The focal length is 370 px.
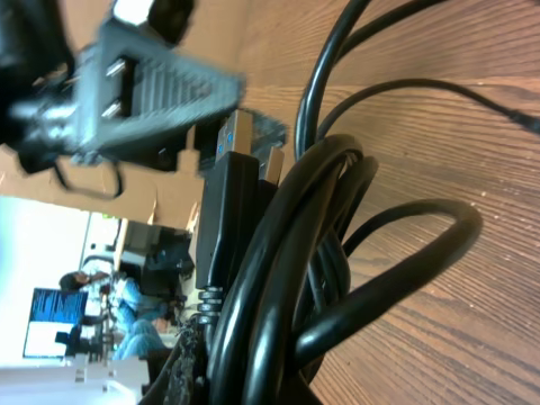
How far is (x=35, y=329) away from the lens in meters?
2.384

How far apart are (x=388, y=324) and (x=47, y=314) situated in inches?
110.97

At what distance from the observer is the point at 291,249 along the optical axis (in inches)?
2.95

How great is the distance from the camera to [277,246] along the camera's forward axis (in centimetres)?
7.6

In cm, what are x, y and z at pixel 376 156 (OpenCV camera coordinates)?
(10.8, -4.6, 38.1)

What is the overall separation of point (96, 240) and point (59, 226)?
35.9 centimetres

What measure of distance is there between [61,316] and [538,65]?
292.8 centimetres

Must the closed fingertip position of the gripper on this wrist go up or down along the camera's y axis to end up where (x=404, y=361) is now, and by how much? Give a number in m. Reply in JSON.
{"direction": "down", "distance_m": 0.096}

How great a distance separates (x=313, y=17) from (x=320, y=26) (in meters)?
0.039

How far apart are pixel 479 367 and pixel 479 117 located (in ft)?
0.590

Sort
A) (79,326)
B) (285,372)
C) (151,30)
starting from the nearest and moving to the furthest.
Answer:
(285,372) < (151,30) < (79,326)

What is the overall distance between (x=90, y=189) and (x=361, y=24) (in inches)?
26.71

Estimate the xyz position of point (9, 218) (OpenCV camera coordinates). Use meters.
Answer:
(-2.379, 0.150, 3.146)

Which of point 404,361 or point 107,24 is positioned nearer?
point 107,24

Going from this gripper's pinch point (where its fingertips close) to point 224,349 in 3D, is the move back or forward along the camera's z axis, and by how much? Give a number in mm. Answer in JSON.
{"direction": "back", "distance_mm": 29}

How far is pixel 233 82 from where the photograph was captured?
17.6 cm

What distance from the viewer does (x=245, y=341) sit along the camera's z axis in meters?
0.067

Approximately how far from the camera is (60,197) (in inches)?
31.68

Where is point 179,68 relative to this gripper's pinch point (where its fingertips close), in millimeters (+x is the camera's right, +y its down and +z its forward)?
(-38, -101, 83)

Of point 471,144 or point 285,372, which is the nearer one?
point 285,372

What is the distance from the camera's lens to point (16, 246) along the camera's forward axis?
318.9 centimetres

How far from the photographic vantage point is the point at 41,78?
241 millimetres

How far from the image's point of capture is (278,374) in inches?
2.45

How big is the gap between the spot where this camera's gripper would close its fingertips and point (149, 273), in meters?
3.385

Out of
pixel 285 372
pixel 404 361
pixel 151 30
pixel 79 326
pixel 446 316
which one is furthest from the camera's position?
pixel 79 326

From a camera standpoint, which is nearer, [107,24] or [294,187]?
[294,187]

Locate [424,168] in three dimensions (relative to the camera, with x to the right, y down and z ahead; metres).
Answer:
(0.133, -0.030, 0.325)
